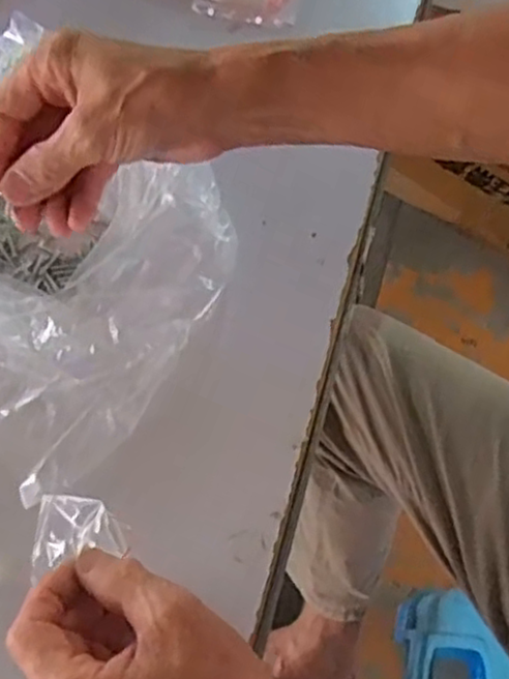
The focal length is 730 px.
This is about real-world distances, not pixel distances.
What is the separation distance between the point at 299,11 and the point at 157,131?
252 millimetres

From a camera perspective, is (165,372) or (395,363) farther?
(395,363)

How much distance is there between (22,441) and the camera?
0.432m

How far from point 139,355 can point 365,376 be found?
0.273 m

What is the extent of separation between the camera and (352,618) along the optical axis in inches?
31.82

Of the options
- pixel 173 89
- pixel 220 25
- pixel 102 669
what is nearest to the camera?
pixel 102 669

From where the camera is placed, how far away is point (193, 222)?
1.497ft

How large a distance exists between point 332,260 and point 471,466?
218 mm

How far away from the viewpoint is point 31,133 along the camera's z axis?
406mm

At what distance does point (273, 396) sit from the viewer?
18.58 inches

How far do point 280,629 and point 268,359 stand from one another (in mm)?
502

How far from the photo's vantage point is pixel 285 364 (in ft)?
1.558

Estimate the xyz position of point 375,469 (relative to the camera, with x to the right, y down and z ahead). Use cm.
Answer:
(11.0, 11.8, 64.8)

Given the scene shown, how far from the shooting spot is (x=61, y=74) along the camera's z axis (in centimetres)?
38.5

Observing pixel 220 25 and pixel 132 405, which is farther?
pixel 220 25

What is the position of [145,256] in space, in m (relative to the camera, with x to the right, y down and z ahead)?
(-0.063, -0.048, 0.445)

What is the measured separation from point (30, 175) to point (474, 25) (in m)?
0.235

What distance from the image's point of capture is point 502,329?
126.6 centimetres

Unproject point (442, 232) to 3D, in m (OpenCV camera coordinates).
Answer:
(0.328, -0.183, 1.258)

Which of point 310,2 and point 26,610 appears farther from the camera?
point 310,2

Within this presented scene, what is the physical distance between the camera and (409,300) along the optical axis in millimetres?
1287

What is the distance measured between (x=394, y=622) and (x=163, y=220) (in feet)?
2.721

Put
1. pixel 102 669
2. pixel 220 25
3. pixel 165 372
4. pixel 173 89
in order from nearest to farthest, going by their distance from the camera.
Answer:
pixel 102 669 → pixel 173 89 → pixel 165 372 → pixel 220 25
